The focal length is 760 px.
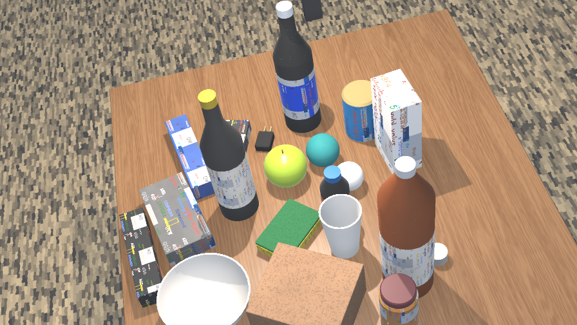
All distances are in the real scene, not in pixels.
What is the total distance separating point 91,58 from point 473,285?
193.9 centimetres

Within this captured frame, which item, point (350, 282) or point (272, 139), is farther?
point (272, 139)

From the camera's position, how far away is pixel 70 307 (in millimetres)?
2141

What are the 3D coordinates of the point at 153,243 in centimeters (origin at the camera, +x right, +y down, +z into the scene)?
(-25.6, 15.4, 145.3)

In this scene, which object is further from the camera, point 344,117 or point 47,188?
point 47,188

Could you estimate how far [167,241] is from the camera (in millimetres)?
1402

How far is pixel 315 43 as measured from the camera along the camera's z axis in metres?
1.761

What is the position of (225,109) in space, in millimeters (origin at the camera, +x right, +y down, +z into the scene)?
(-138, -115, 1662)

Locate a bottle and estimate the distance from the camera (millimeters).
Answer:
(227, 162), 1331 millimeters

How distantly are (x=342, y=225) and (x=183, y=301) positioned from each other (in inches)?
12.34

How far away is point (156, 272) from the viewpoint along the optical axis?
4.482ft

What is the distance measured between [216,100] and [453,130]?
1.735 ft

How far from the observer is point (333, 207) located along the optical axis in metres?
1.351

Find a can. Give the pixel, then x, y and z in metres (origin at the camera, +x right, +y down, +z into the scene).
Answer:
(358, 111), at (0.135, -0.099, 1.477)

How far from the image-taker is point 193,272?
1.363 meters

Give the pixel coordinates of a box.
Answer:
[177, 218]

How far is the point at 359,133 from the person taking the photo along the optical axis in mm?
1525

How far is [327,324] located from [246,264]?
24.6cm

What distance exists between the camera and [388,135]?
1.414 metres

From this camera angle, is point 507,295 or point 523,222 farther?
point 523,222
